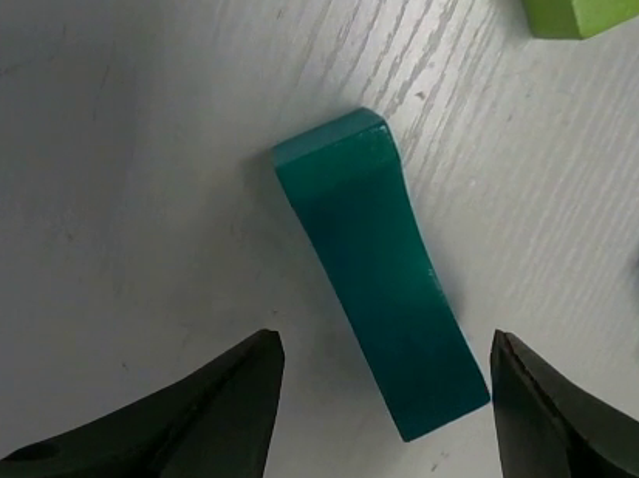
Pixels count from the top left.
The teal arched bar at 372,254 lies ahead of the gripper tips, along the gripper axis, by 1.0 centimeters.
